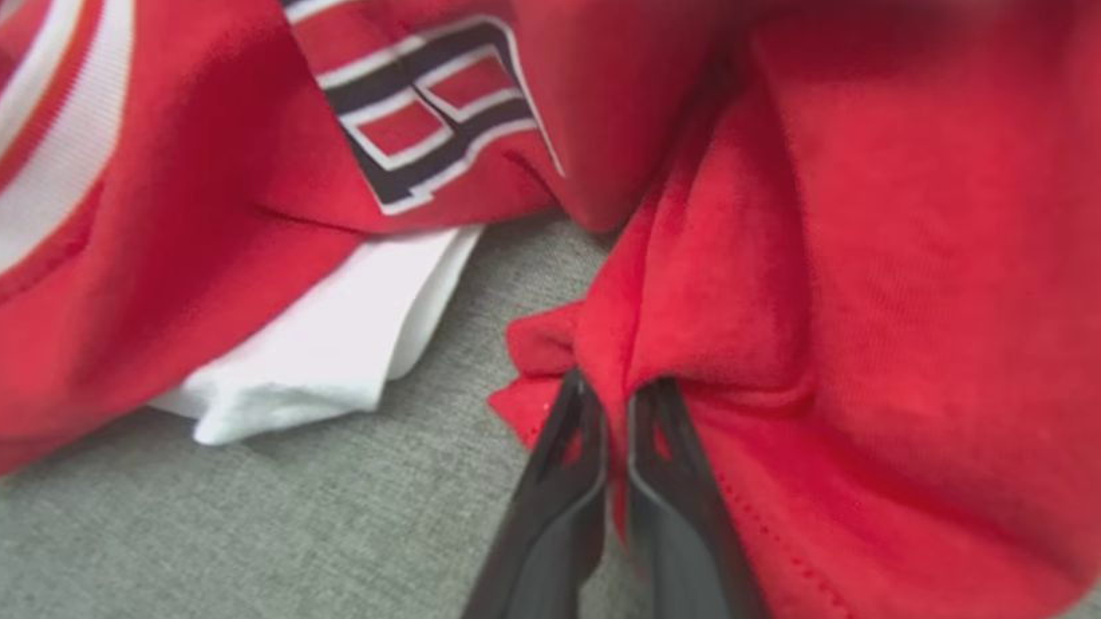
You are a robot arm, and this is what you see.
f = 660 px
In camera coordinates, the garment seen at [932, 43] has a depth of 7 cm.
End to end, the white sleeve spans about 6 cm.
